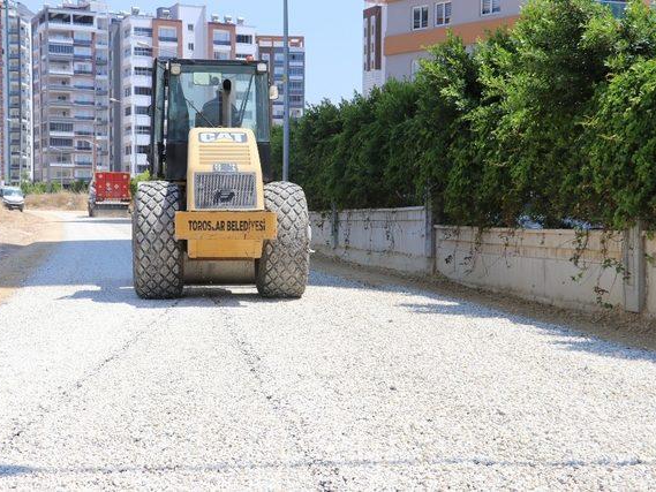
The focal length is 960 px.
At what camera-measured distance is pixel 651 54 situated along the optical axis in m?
13.1

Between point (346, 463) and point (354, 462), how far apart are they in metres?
0.05

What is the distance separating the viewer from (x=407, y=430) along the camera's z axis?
607 centimetres

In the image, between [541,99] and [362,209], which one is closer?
[541,99]

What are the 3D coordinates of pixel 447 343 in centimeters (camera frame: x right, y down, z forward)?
(124, 101, 989)

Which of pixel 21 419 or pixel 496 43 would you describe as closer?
pixel 21 419

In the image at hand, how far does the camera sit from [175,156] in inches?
591

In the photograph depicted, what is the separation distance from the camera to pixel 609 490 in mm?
4899

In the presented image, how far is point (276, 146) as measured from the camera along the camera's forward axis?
35695mm

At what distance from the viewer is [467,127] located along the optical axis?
58.4ft

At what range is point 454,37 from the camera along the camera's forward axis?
744 inches

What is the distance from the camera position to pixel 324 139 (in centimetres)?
2872

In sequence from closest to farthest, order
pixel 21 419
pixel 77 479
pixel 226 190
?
1. pixel 77 479
2. pixel 21 419
3. pixel 226 190

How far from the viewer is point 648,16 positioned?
1323 cm

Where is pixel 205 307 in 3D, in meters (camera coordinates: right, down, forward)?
(-1.68, 0.84, 13.12)

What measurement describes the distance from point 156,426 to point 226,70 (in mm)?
9980

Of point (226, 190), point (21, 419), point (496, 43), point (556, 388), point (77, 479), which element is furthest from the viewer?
point (496, 43)

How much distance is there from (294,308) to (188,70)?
458 cm

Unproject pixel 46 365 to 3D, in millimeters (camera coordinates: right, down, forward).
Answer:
(-2467, 1051, 8349)

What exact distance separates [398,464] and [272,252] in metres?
8.62

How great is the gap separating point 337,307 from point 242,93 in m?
4.20

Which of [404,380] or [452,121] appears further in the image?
[452,121]

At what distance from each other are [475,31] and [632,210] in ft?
119
